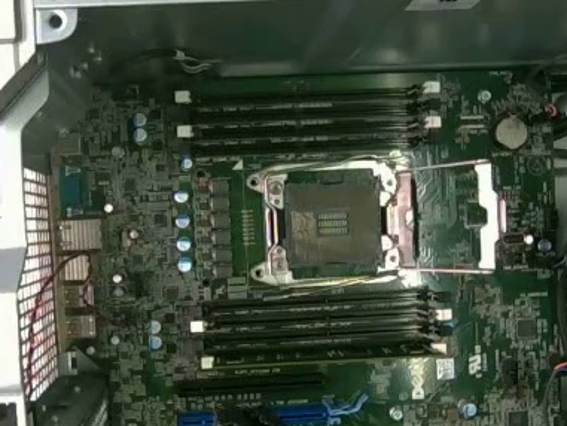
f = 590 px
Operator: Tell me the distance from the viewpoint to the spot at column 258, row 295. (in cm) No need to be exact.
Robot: About 36 centimetres from the camera.
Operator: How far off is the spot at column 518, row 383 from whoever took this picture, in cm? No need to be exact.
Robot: I'd estimate 38 centimetres.
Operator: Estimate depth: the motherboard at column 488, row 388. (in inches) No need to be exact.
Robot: About 15 inches from the camera.
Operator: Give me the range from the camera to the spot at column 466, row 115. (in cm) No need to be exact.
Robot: Roughly 38 centimetres from the viewpoint.
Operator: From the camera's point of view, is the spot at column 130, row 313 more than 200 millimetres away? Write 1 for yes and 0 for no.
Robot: 1
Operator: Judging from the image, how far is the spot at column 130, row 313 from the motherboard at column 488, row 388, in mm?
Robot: Around 229 millimetres.
